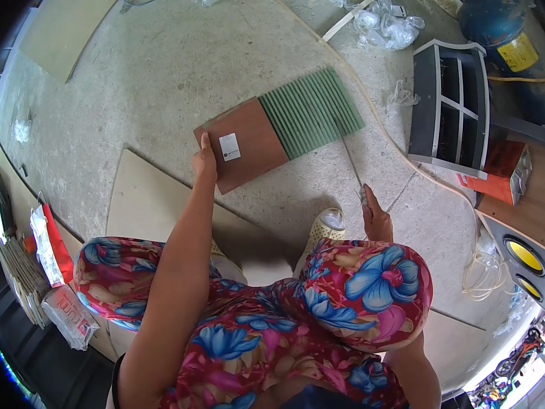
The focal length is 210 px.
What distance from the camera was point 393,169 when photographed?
0.50 m

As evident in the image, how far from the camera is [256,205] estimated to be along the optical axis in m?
0.54

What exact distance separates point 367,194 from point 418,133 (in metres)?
0.23

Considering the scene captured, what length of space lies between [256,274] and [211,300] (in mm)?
258

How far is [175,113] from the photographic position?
0.47 metres

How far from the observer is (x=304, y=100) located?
452 millimetres

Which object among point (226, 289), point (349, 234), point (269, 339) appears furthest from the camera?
point (349, 234)

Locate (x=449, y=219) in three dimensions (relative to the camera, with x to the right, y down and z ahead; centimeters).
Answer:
(59.0, 4.9, 52.0)

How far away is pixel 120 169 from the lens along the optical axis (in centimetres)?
50.4

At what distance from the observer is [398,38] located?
1.150 feet

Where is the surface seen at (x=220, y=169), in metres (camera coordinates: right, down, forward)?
(-0.121, -0.081, 0.481)

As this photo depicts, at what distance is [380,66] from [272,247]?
0.58m

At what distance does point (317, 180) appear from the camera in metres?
0.52

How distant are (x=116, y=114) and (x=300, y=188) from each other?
1.948 ft

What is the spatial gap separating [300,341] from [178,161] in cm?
50.2

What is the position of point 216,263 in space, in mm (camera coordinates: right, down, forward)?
(-142, 147, 503)

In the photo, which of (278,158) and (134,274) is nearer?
(134,274)

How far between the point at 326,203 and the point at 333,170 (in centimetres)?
8.9

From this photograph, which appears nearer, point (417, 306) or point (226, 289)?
point (417, 306)

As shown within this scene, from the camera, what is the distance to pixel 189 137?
1.629ft

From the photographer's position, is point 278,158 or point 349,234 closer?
point 278,158

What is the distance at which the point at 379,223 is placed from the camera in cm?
41.4

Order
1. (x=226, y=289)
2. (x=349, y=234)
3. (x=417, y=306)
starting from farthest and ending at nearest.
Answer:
(x=349, y=234)
(x=226, y=289)
(x=417, y=306)
